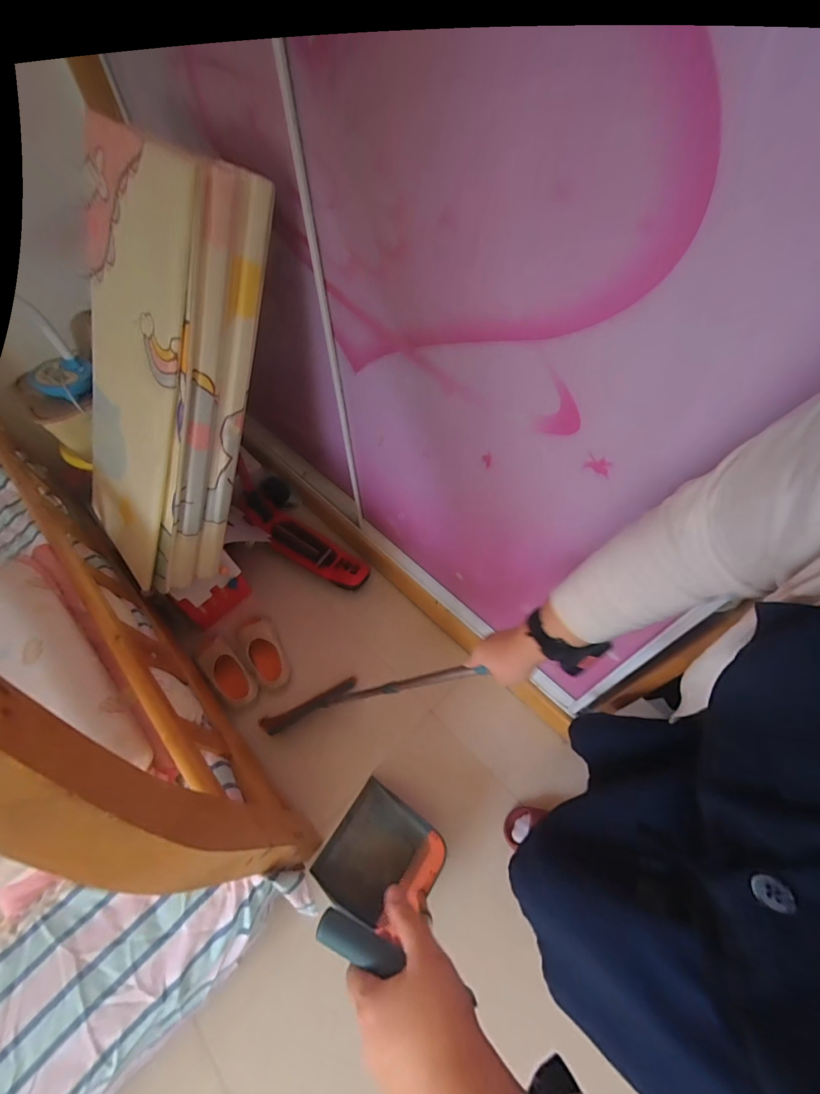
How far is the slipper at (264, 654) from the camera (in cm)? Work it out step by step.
Opposite edges: (250, 620), (280, 688)
Physical span across the line of sight ≈ 23.2 cm
Apparent span = √((280 − 250)² + (688 − 620)²) = 74 px
Focal length ≈ 410 px
Depth = focal length × physical span ÷ apparent span = 410 × 23.2 ÷ 74 = 128.5 cm
